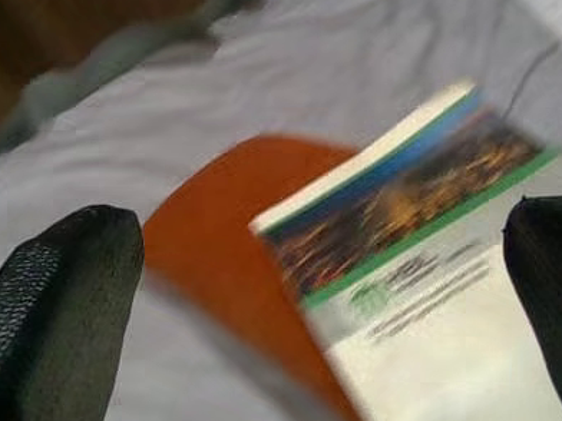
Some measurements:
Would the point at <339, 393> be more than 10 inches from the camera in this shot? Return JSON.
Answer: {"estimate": true}
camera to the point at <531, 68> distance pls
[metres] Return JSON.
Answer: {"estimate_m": 0.610}
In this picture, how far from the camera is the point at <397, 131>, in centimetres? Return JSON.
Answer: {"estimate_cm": 44.7}
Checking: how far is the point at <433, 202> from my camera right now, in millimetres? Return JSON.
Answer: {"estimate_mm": 389}
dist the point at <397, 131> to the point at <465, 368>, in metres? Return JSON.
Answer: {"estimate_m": 0.201}
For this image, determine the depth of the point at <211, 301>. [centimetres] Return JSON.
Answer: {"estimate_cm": 49.0}
